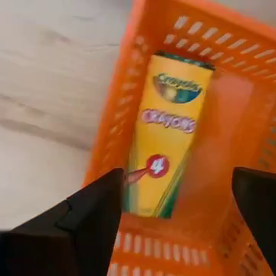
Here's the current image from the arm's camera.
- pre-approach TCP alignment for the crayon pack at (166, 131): 0.01 m left / 0.01 m up.
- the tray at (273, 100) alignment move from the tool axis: 0.06 m right / 0.02 m up.
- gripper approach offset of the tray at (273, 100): 0.06 m.
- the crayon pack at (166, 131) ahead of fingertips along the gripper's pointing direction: 0.03 m.
